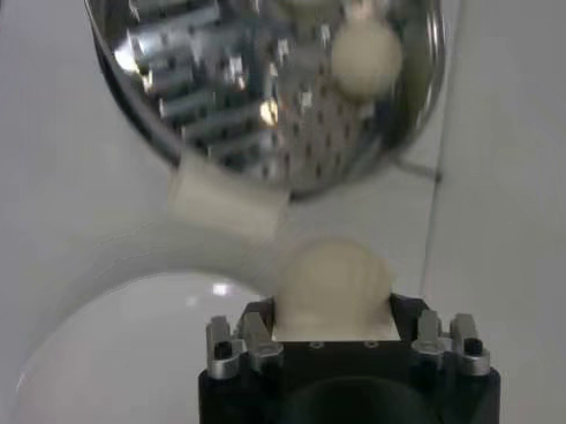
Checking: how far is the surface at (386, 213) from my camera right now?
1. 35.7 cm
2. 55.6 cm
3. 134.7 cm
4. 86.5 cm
2.
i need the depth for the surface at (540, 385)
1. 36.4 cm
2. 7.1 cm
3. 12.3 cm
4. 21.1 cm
1.
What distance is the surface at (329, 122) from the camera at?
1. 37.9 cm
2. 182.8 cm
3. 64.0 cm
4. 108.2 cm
1.
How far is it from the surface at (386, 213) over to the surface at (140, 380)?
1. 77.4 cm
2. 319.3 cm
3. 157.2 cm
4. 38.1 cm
4.
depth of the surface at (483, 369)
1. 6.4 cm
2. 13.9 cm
2.
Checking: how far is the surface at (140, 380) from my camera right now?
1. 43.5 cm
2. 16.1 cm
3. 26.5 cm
1.
